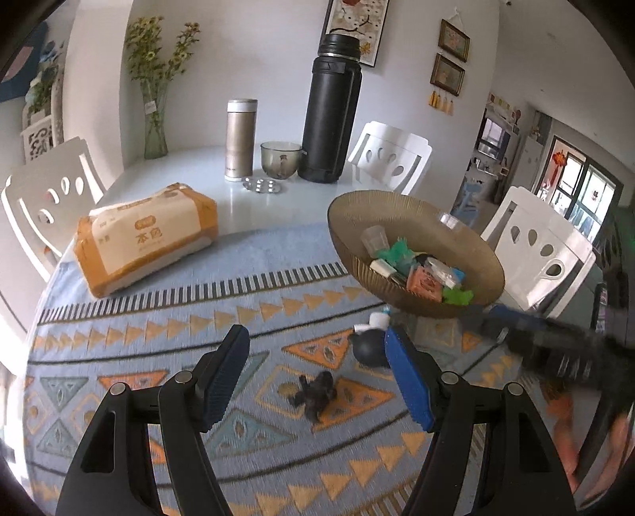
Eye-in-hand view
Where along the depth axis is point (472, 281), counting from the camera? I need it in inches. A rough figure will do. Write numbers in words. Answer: twelve inches
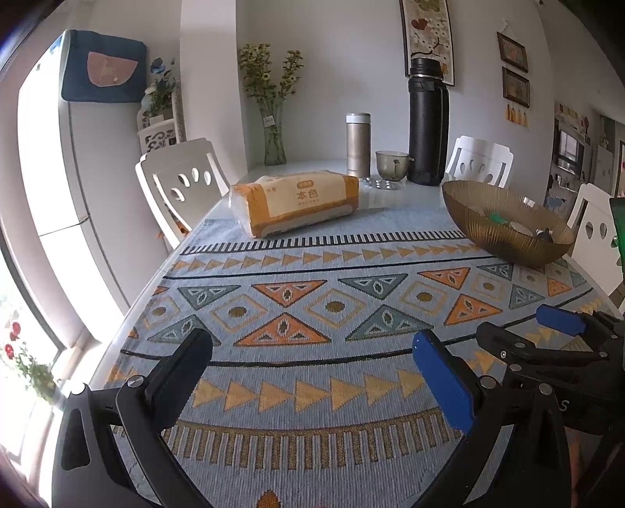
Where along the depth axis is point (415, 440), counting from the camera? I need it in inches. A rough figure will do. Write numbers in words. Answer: five inches
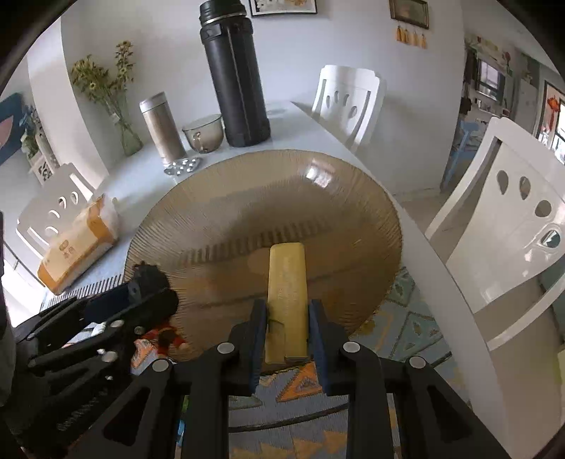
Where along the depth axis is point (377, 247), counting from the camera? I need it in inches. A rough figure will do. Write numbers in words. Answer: seven inches
